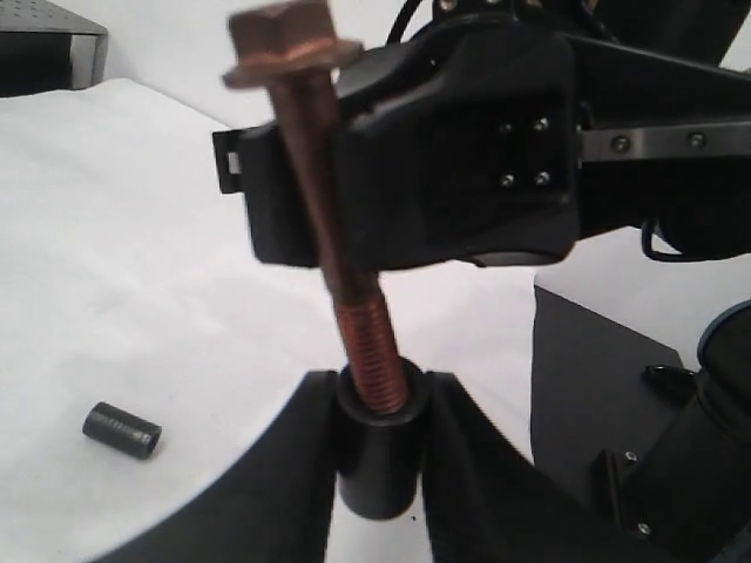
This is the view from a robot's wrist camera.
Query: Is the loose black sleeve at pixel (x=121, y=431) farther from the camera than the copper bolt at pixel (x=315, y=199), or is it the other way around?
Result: the loose black sleeve
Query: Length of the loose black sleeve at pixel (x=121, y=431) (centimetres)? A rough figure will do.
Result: 4 centimetres
